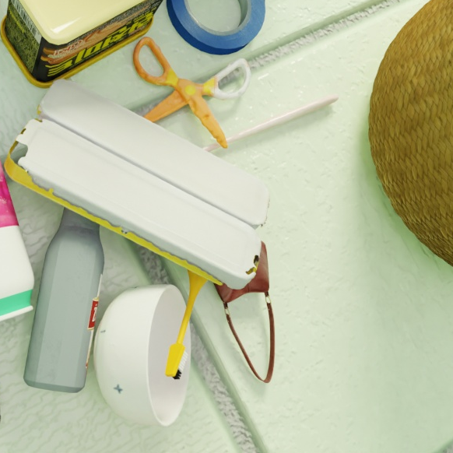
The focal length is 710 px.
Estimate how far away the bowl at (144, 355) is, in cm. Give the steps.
Opposite edges: (145, 286), (145, 425)
Actual size across the view: about 10.7 cm
Apparent size = 425 - 286 = 139 px
Distance from the camera = focal length * actual size / apparent size = 710 * 10.7 / 139 = 54.7 cm
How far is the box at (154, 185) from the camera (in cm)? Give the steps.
Opposite edges: (25, 125), (261, 247)
Actual size across the view: about 21.1 cm
Apparent size = sqrt((261 - 25)^2 + (247 - 125)^2) = 266 px
Distance from the camera = focal length * actual size / apparent size = 710 * 21.1 / 266 = 56.3 cm
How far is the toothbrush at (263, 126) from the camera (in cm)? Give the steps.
Opposite edges: (205, 150), (337, 97)
Actual size across the view: about 13.0 cm
Apparent size = sqrt((337 - 205)^2 + (150 - 97)^2) = 142 px
Distance from the camera = focal length * actual size / apparent size = 710 * 13.0 / 142 = 65.0 cm
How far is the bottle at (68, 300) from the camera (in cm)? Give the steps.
Opposite edges: (83, 217), (51, 390)
Actual size across the view: about 13.7 cm
Apparent size = sqrt((83 - 51)^2 + (390 - 217)^2) = 176 px
Distance from the camera = focal length * actual size / apparent size = 710 * 13.7 / 176 = 55.3 cm
